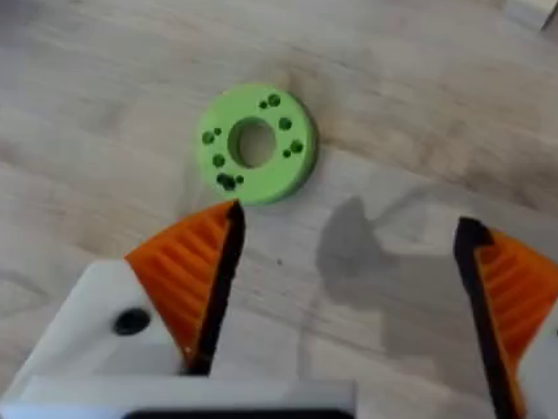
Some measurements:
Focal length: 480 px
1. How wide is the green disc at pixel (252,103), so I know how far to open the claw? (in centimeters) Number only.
9.0
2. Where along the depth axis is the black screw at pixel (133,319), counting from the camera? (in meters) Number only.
0.141
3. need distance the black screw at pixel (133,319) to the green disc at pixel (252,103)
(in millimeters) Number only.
235
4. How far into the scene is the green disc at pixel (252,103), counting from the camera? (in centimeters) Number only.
35.1
